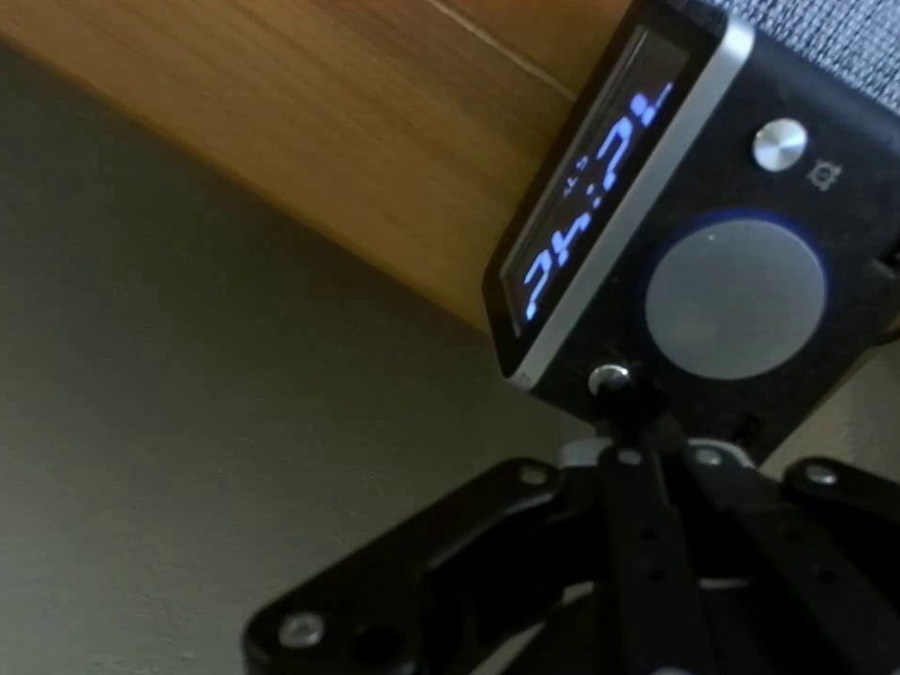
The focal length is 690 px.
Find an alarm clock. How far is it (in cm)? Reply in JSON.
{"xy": [733, 291], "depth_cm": 15.4}
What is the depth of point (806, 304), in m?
0.153
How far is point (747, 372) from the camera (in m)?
0.162
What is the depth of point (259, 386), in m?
0.487
